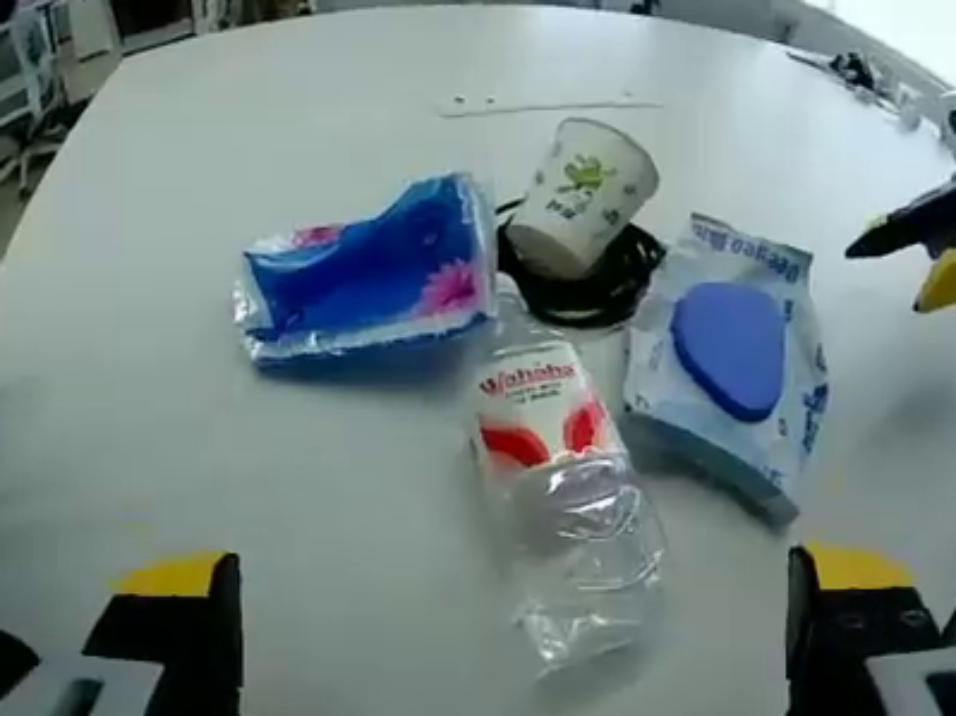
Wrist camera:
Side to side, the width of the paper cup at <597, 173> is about 5.9 cm.
